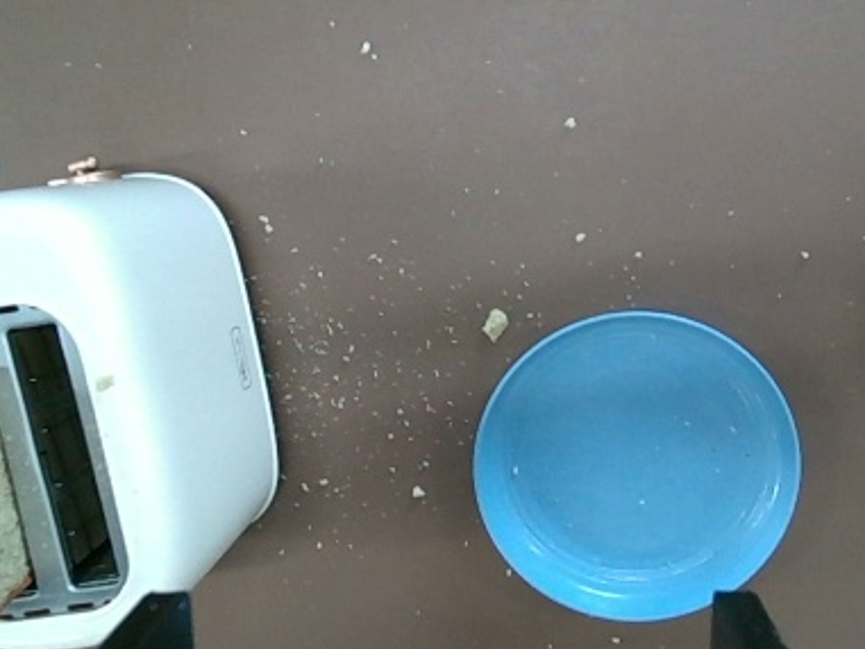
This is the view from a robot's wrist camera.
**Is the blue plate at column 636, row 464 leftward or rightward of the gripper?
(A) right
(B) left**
A

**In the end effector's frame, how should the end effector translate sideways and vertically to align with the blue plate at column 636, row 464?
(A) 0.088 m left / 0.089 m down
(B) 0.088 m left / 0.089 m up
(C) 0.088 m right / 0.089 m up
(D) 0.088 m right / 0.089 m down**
D

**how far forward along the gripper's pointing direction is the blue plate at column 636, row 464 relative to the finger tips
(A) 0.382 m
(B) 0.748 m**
A

